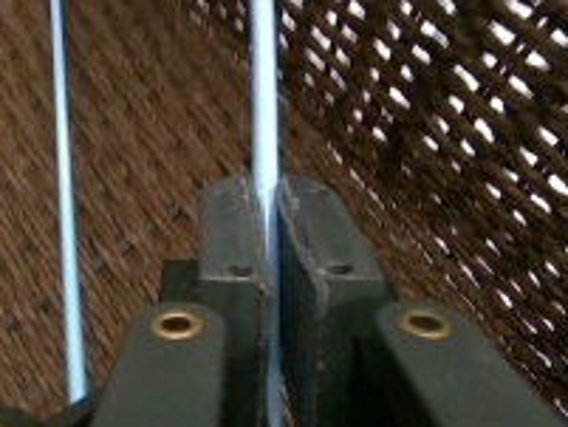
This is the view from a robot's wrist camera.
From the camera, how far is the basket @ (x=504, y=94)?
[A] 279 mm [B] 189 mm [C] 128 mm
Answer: B
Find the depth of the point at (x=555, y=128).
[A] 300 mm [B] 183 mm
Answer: B
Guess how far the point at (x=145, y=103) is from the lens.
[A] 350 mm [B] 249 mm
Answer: B
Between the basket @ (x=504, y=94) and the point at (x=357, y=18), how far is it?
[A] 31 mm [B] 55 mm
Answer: B
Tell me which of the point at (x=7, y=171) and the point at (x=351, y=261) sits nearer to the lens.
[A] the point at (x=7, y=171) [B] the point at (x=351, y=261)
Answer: B
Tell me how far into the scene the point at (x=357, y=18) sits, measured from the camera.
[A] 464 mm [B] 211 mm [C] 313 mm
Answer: B
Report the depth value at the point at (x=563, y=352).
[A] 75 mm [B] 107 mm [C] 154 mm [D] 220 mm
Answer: D
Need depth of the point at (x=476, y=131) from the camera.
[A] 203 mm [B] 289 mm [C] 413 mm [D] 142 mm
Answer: A
